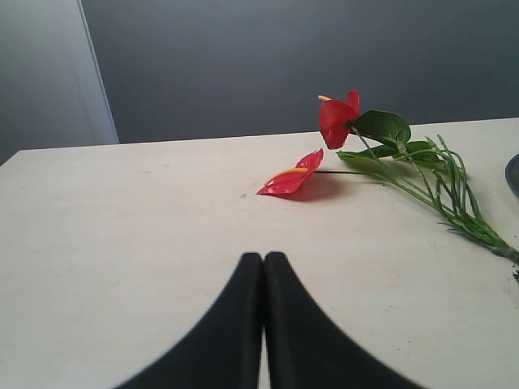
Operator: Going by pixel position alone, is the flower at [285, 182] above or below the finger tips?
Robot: above
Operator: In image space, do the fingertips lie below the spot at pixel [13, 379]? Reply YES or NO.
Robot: NO
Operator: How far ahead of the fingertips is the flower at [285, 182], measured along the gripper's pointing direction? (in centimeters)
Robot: 39.2
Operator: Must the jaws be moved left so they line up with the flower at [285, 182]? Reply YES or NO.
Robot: NO
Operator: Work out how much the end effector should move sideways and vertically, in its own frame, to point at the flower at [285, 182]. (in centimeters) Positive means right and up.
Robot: [3.5, -12.2]
